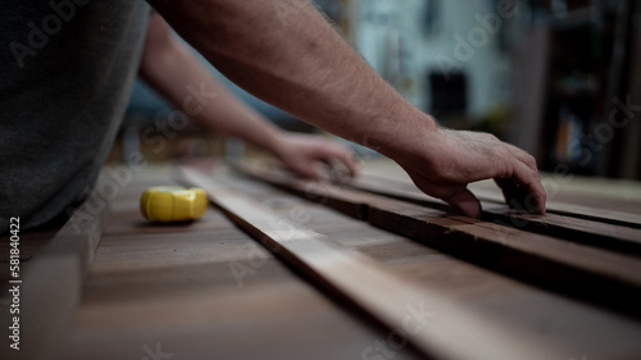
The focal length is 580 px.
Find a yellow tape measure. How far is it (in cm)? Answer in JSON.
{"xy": [173, 204], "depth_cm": 65.5}
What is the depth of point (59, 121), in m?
0.668
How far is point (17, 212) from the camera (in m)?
0.636
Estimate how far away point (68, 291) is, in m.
0.468
